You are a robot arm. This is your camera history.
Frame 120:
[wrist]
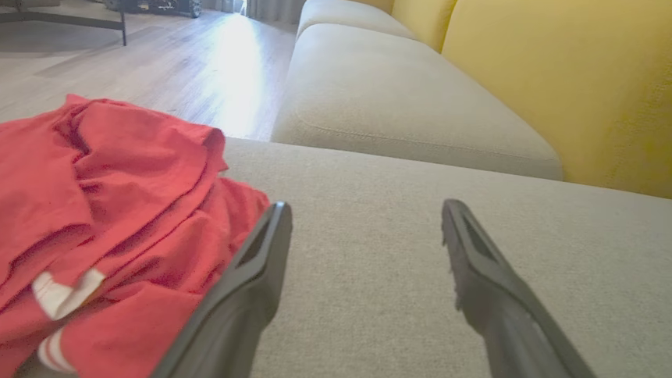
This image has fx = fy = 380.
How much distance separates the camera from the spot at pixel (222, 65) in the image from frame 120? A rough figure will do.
2044 mm
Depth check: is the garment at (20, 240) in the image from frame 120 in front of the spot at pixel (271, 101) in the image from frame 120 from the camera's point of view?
yep
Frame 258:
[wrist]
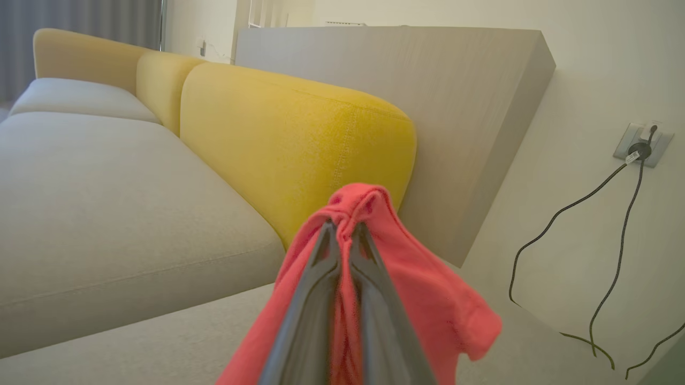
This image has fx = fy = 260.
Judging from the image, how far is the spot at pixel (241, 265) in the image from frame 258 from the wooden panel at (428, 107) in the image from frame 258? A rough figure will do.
607 mm
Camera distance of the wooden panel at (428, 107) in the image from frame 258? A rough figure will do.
706 mm
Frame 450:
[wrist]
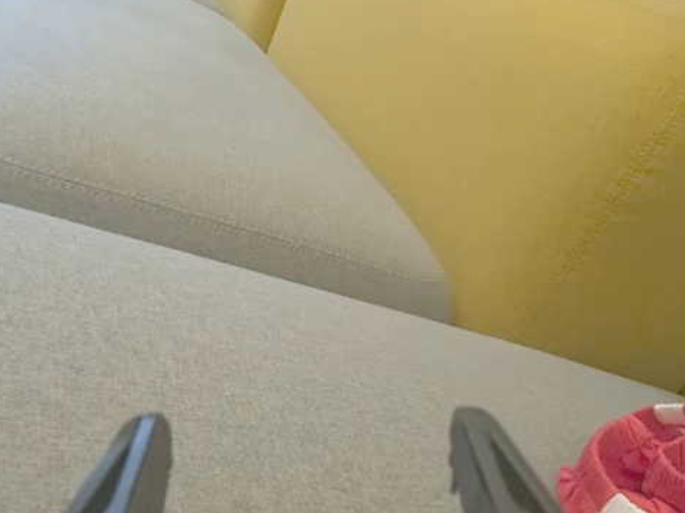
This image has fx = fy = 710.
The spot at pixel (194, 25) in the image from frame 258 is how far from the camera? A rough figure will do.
1911 mm
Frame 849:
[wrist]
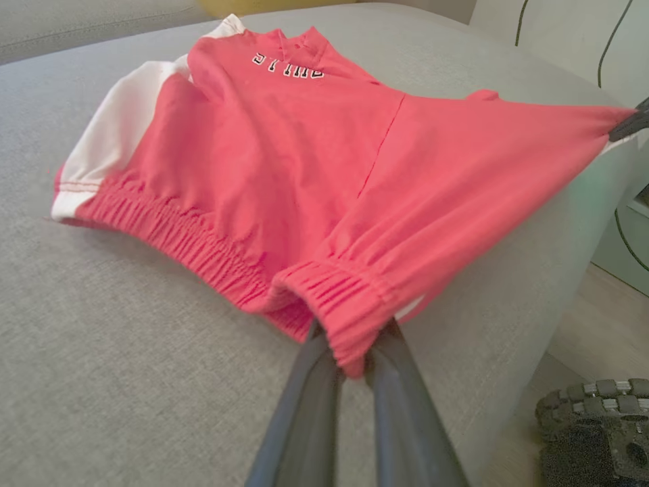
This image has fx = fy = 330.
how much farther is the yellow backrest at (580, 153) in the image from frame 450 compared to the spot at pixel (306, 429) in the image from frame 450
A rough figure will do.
433 mm
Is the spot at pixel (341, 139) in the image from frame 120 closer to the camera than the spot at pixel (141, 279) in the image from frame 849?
nope
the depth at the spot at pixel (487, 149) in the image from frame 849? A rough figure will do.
204 mm
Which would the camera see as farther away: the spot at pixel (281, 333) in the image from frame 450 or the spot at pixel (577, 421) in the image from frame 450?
the spot at pixel (577, 421) in the image from frame 450
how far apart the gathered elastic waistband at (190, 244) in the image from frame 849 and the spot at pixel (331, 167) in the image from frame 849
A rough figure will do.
96 mm
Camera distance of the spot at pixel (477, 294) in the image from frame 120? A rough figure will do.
78 mm
